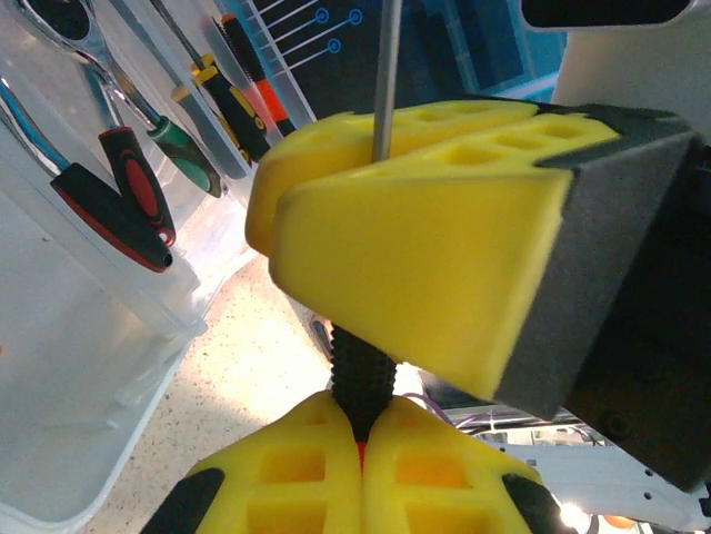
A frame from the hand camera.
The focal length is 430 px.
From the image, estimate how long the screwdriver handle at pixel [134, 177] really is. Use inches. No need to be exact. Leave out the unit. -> 3
